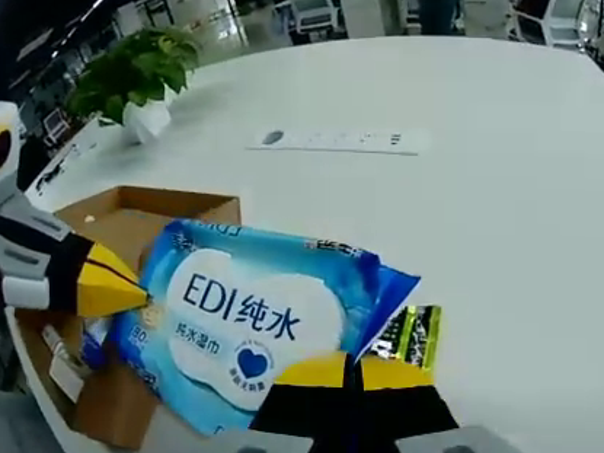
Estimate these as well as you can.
Q: depth of the pack @ <249, 316>
A: 14.4 cm
Q: Find the depth of the potted plant @ <136, 75>.
A: 58.7 cm
Q: What is the true 3D distance from the surface at <390, 289> to the white table @ <498, 195>?
A: 25.5 cm
Q: The white table @ <498, 195> vs the surface at <542, 305>, which is nearer the lens?
A: the surface at <542, 305>
Q: does the camera sit more than 21 cm from the surface at <460, 134>
A: yes
Q: What's the depth to the surface at <357, 169>?
A: 39.1 cm
